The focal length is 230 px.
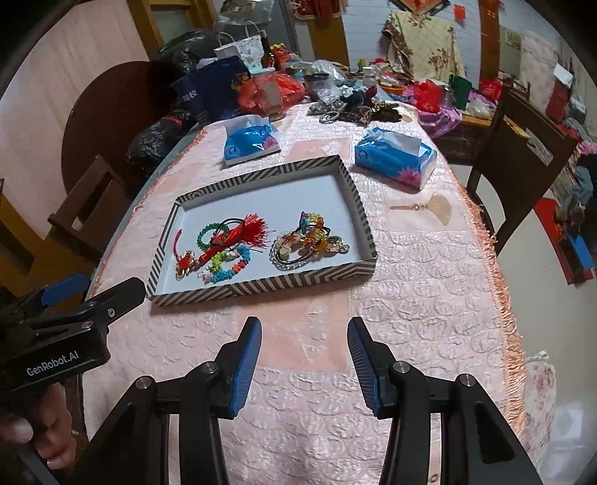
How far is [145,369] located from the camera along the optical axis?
25.8 cm

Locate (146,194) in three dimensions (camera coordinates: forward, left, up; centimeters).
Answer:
(53.0, 44.2, 20.1)

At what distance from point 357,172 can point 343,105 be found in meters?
0.336

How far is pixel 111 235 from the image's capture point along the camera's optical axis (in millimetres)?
711

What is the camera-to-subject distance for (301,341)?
0.818 ft

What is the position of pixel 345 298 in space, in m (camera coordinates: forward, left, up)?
(0.268, -0.054, -0.040)

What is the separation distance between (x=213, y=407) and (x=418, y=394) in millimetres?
64

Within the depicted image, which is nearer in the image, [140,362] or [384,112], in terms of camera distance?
[140,362]

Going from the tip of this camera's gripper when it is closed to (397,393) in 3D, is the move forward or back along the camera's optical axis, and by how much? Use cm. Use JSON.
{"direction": "back", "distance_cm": 7.0}

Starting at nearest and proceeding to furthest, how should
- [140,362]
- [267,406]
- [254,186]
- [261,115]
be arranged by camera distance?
1. [267,406]
2. [140,362]
3. [254,186]
4. [261,115]

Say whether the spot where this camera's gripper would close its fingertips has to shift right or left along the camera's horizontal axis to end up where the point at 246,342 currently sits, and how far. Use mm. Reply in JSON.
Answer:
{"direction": "left", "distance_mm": 25}

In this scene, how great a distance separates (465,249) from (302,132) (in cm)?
47.1

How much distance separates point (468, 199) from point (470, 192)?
0.673m

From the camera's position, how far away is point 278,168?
384mm

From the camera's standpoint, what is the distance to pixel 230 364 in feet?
0.262

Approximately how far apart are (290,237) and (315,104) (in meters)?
0.528

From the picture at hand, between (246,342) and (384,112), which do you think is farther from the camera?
(384,112)

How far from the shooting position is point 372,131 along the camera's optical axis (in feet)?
1.186

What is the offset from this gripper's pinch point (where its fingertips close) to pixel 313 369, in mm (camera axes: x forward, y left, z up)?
(101, -13, -76)

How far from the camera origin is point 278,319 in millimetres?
269

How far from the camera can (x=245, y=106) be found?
621 millimetres

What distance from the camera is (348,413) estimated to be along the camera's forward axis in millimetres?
197

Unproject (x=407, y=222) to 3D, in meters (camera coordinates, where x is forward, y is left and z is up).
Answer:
(0.309, -0.158, 0.063)

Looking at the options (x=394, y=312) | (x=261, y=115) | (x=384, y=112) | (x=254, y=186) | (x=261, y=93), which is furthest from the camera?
(x=261, y=115)

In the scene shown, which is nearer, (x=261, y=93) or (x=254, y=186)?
(x=254, y=186)

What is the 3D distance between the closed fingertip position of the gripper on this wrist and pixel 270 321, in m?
0.149

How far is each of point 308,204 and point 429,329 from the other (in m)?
0.256
